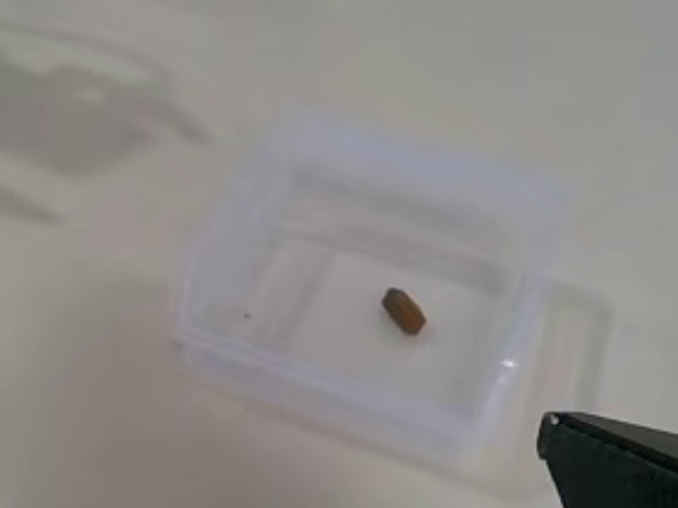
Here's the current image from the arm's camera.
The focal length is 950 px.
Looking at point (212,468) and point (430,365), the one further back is point (430,365).
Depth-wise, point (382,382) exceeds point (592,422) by 21.2 cm.
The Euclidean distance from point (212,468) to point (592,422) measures 18.9 cm.
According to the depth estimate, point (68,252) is 33.9 cm from the camera.
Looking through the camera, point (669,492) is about 8.4 cm away.
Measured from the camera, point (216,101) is 43.5 cm away.
